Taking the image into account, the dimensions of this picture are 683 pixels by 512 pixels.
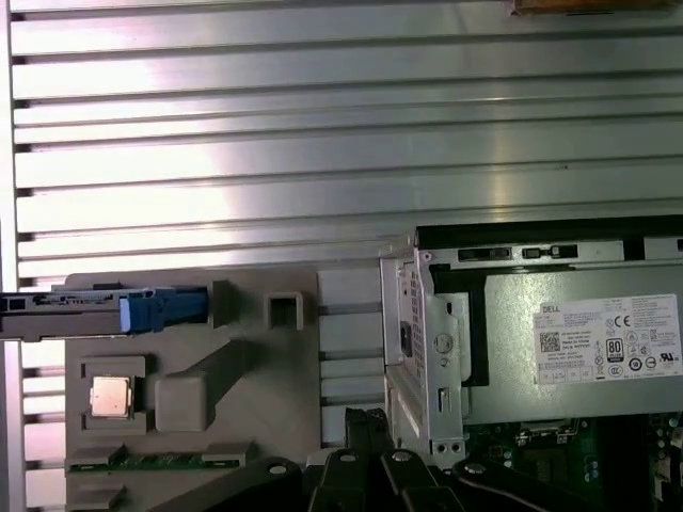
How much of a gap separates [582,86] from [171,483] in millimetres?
507

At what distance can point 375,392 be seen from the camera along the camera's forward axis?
1.216 feet

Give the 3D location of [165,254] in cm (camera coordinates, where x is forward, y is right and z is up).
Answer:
(37.1, -15.5, 0.6)

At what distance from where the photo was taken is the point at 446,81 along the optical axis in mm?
382

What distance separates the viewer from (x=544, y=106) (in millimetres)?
383

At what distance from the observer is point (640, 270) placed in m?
0.217

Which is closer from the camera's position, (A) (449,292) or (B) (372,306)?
(A) (449,292)

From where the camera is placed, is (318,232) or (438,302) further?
(318,232)

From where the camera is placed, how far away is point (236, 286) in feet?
1.202

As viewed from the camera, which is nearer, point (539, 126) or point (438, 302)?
point (438, 302)

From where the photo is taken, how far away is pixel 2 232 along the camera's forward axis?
370 mm

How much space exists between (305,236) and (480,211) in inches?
6.23

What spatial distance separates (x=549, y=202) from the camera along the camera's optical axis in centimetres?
38.0

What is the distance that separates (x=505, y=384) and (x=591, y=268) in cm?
7.6

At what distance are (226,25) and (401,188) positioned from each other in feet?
0.709

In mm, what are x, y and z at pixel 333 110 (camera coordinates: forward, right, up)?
(378, -7, 135)

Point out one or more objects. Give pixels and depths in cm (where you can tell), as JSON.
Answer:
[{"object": "fixture", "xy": [213, 374]}, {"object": "disk", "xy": [64, 303], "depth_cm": 21.6}]

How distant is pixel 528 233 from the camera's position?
0.675 ft
